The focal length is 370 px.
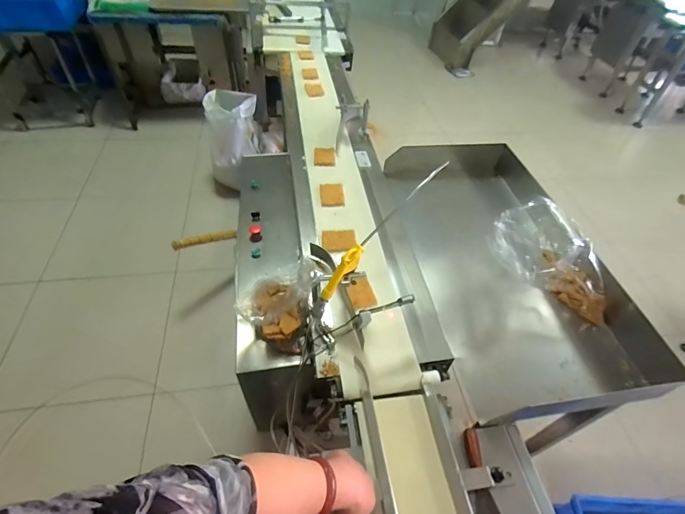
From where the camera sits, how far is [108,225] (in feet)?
6.195

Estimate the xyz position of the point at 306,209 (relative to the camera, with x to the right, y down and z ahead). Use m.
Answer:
(-0.102, -0.133, 1.058)

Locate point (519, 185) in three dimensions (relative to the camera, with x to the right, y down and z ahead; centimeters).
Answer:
(55.5, -22.2, 117.3)

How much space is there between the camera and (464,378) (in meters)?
0.772

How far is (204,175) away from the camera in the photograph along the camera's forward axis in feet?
6.725

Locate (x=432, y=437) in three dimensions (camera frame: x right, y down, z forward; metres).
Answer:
(0.161, 0.322, 0.671)

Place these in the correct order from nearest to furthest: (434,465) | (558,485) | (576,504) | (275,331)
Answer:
1. (434,465)
2. (275,331)
3. (576,504)
4. (558,485)

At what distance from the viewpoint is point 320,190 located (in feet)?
3.579

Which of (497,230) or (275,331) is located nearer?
(275,331)

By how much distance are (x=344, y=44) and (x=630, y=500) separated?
84.24 inches

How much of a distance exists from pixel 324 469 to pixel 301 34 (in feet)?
6.165

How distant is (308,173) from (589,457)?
4.587 ft

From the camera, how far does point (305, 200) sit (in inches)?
42.56

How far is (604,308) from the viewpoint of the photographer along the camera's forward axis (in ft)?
2.854

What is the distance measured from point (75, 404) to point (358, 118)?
1403mm

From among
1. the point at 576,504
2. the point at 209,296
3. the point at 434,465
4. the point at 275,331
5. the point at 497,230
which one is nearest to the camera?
the point at 434,465

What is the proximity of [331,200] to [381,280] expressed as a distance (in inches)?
12.14

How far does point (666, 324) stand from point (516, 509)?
1.698 metres

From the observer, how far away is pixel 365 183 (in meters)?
1.138

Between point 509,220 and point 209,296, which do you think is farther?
point 209,296

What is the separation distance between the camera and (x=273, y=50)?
5.647 feet

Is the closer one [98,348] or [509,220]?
[509,220]

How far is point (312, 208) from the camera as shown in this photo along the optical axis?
105.3 centimetres
